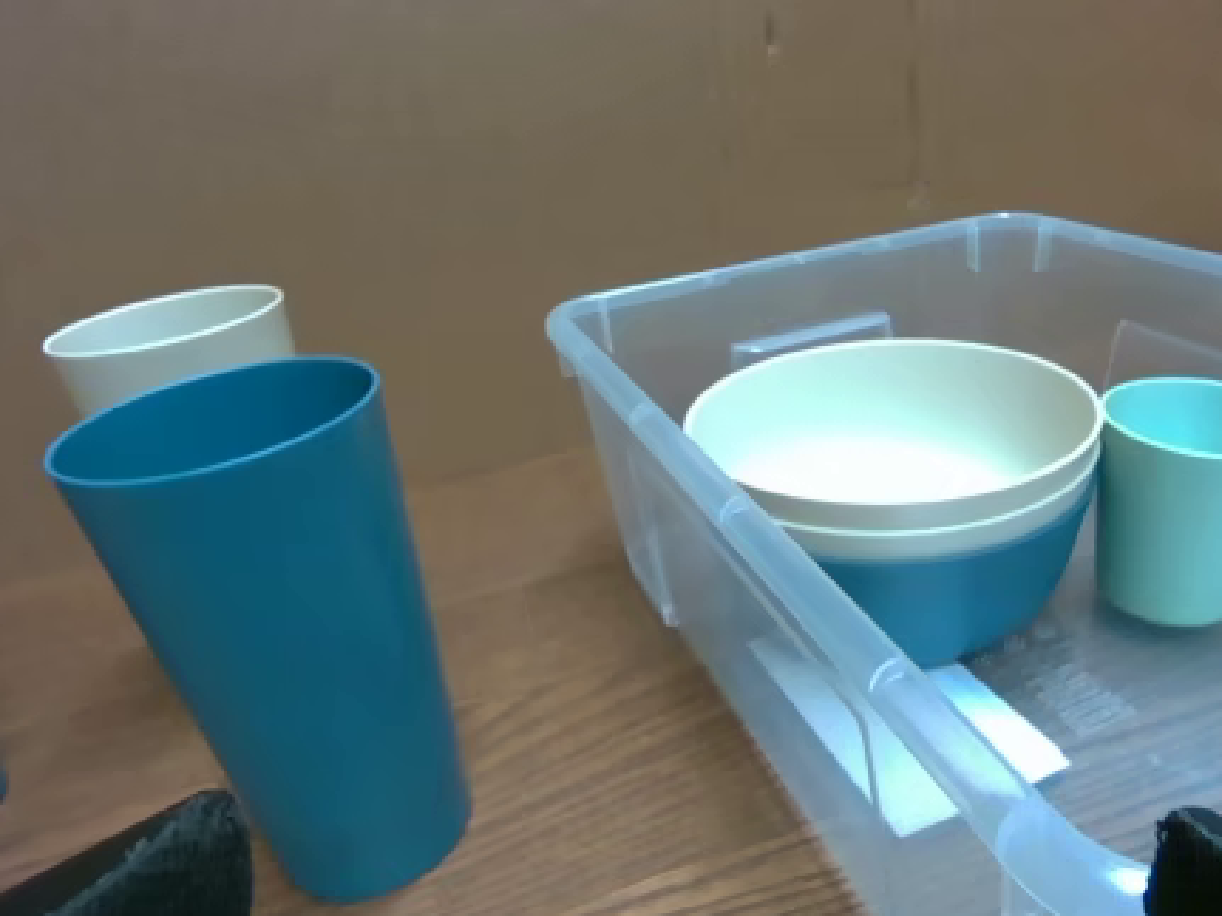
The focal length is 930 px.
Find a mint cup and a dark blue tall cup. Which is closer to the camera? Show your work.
Mint cup: pixel (1178, 551), depth ≈ 35.5 cm
Dark blue tall cup: pixel (228, 480), depth ≈ 22.9 cm
Comparison: 22.9 < 35.5
Closer: dark blue tall cup
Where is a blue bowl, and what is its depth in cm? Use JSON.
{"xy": [945, 605], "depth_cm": 34.0}
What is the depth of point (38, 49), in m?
0.442
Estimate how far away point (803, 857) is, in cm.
31.0
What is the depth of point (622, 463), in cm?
40.3
